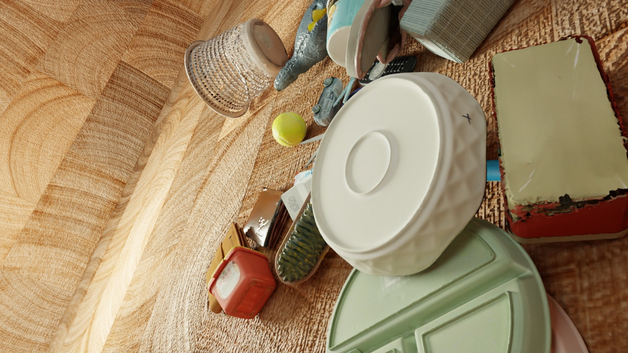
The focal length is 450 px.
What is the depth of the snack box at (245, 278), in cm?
69.8
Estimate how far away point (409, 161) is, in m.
0.411
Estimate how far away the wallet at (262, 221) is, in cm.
80.0
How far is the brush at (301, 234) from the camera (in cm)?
62.5
